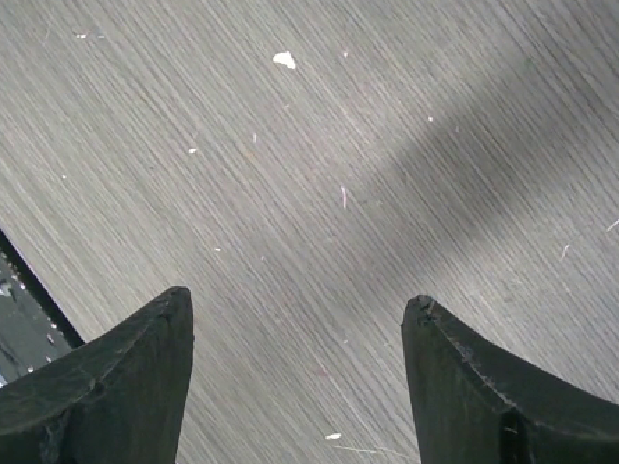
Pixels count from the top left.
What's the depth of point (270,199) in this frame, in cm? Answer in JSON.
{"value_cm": 28.0}
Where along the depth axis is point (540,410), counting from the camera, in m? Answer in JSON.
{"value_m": 0.077}
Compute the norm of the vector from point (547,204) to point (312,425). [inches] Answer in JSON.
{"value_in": 6.2}
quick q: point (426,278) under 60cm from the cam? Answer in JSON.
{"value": true}
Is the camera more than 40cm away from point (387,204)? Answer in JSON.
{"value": false}
